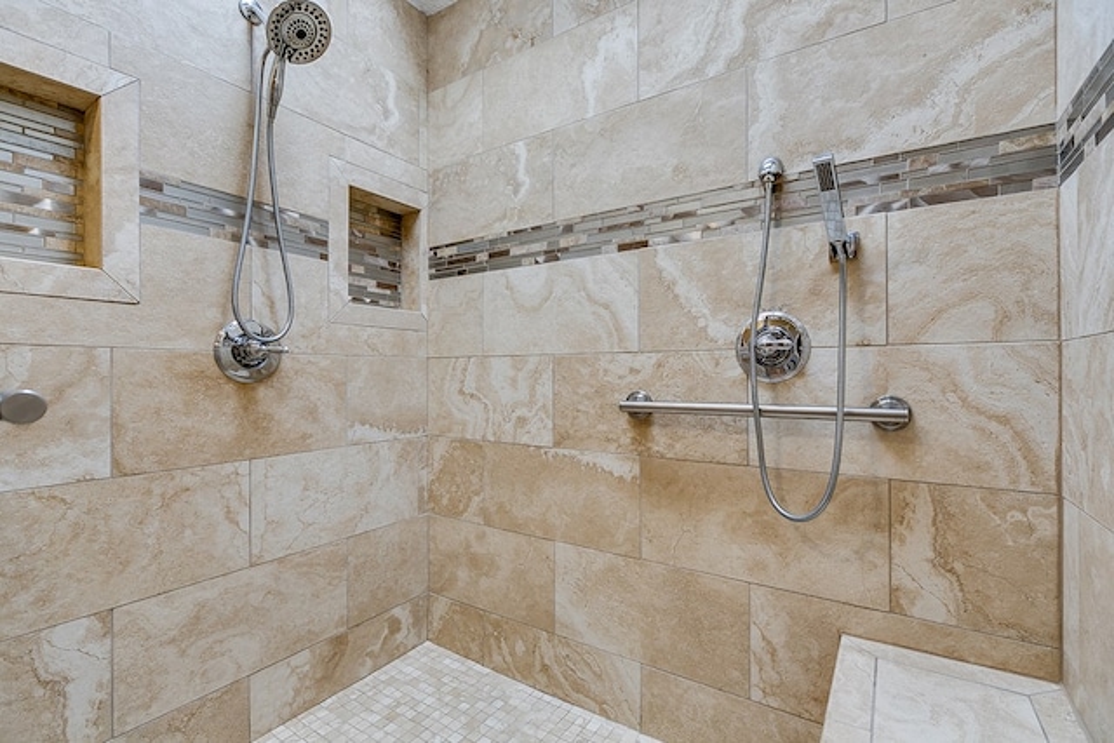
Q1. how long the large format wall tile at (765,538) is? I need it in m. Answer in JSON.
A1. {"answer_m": 0.59}

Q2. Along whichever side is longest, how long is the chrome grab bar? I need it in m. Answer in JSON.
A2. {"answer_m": 0.60}

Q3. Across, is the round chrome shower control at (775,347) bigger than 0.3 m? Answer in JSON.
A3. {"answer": false}

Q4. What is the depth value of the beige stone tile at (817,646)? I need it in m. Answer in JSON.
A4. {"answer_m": 1.40}

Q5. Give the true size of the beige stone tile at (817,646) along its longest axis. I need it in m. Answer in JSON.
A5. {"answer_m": 0.69}

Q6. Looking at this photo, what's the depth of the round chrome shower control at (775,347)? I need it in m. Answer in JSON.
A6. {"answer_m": 1.43}

